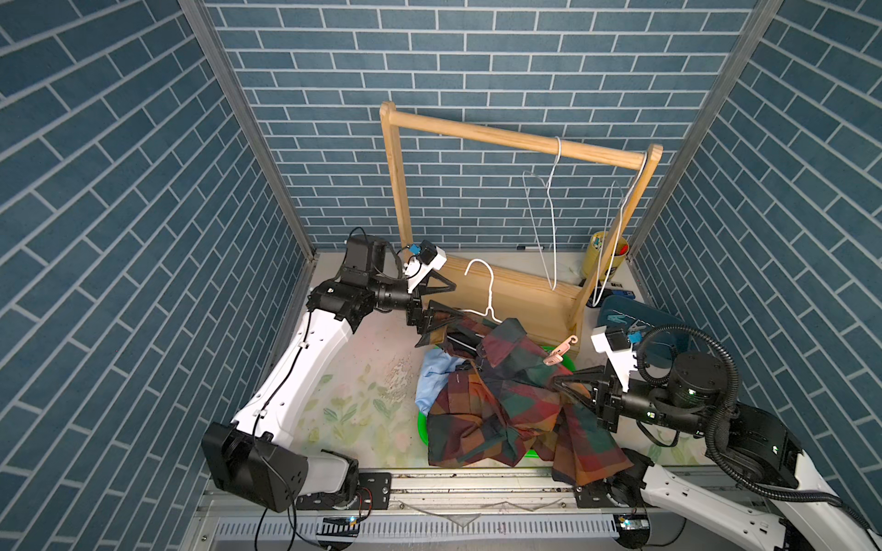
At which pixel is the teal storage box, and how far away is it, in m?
(676, 329), 0.985 m
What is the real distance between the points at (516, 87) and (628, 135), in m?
0.349
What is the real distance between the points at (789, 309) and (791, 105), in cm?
40.8
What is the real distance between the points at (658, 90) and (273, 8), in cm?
91.6
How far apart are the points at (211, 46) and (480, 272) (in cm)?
88.9
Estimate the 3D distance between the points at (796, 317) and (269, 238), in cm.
130.5
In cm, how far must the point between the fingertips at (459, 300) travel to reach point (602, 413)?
30.6
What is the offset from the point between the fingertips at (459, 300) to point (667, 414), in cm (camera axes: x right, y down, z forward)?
28.4, 14.5, -19.4
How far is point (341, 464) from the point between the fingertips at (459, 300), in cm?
37.7
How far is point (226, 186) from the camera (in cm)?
82.5
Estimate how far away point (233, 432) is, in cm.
39.8
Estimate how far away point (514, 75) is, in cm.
82.2
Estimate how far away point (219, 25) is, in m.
0.745
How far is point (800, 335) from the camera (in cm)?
65.6
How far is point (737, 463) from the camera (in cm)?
40.4
